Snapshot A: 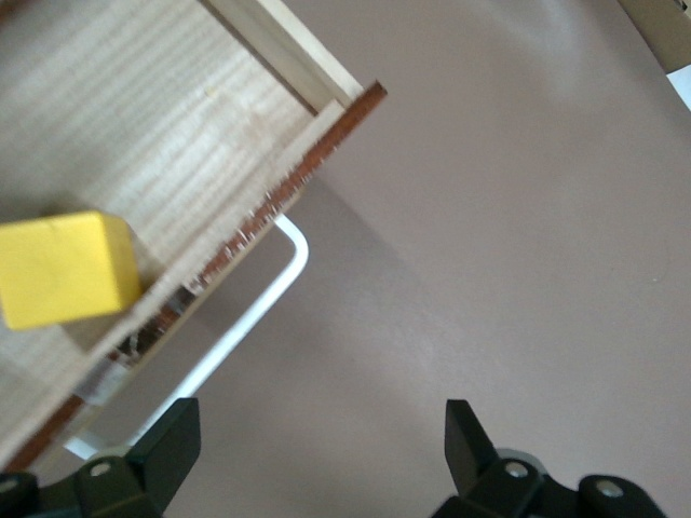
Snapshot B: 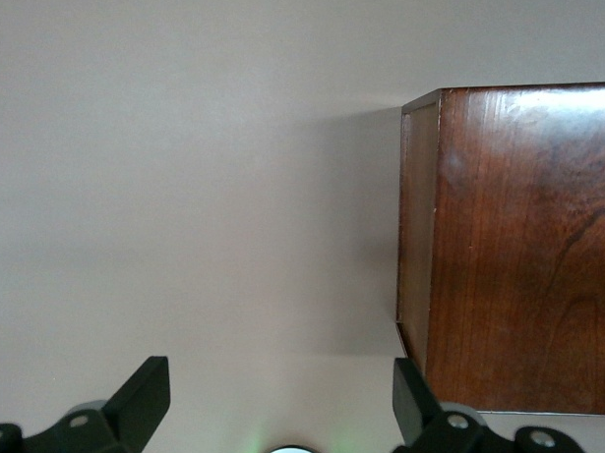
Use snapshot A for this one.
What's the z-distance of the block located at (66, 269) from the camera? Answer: Roughly 19.6 centimetres
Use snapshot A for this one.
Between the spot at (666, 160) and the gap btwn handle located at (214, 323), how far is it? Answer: Roughly 53.9 centimetres
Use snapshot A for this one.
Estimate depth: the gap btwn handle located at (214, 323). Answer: Roughly 37.5 centimetres
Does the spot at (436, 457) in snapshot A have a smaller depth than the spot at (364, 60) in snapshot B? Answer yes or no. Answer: Yes
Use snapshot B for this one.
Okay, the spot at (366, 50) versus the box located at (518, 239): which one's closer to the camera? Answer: The box located at (518, 239)
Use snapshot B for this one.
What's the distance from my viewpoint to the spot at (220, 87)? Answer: Roughly 57.1 centimetres
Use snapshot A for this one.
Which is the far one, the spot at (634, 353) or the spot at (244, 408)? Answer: The spot at (634, 353)
